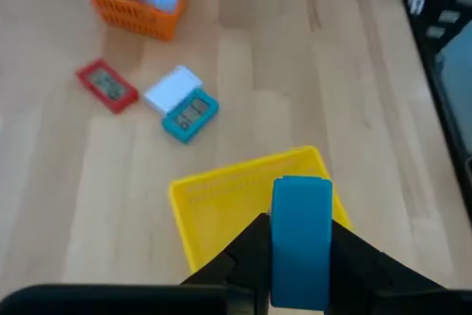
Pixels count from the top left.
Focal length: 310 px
Considering the location of the red digital timer near x=107, y=84, what displacement along the camera's left/right, up/down and forward/back would the teal packet near x=190, y=115 need to reach it? In m, please. 0.093 left, 0.034 up, 0.009 back
Considering the gripper fingers open to 0.02 meters, is the red digital timer too wide to fit between them? Reply YES or NO. YES
So the gripper opens to 0.02 meters. Is the white packet near x=172, y=90 too wide for it? Reply YES or NO. YES
Given the white packet near x=172, y=90, is the teal-blue block near x=301, y=235 left or right of it in the image? right
in the photo, does the red digital timer have to go down or up to get to the teal-blue block near x=301, y=235? down
